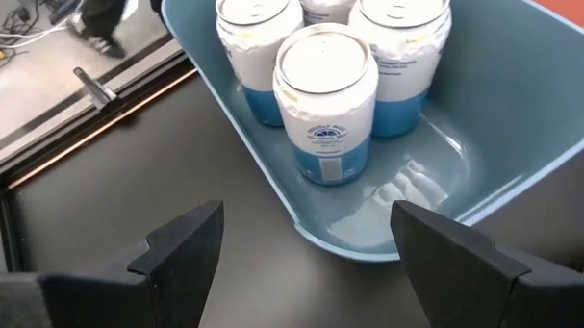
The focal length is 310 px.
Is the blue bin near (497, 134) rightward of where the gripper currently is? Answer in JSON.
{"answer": true}

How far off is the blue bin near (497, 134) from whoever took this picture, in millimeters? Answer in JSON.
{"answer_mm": 235}

